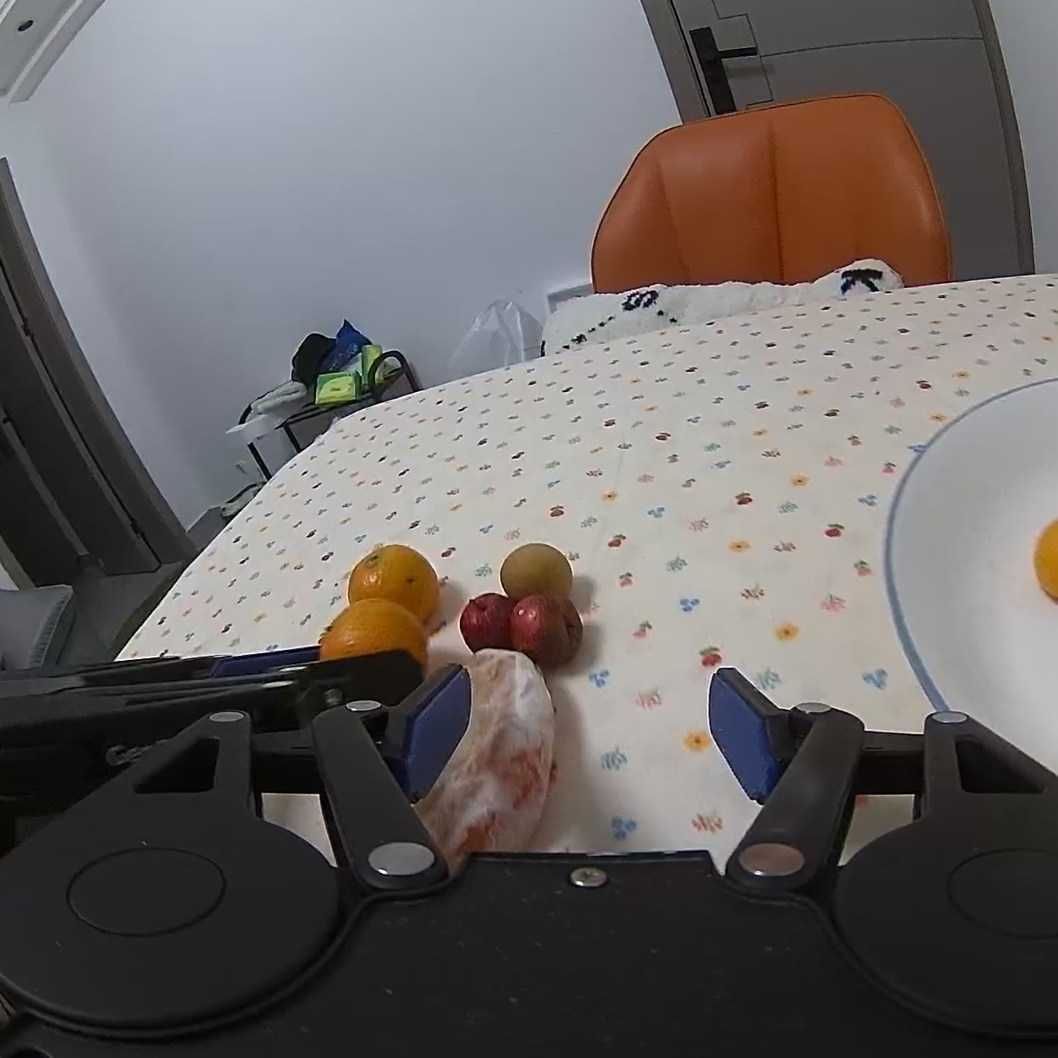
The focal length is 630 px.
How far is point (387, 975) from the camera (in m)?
0.040
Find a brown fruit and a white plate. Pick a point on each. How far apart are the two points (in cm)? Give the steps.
Brown fruit: pixel (534, 569), depth ≈ 22.8 cm
White plate: pixel (1013, 477), depth ≈ 18.0 cm
Gap in the image plane ≈ 16.7 cm
Depth gap = 22.8 − 18.0 = 4.8 cm
Straight-line distance = √(gap in the image plane² + depth gap²) = √(16.7² + 4.8²) = 17.4 cm
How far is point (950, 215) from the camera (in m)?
1.304
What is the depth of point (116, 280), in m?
1.854
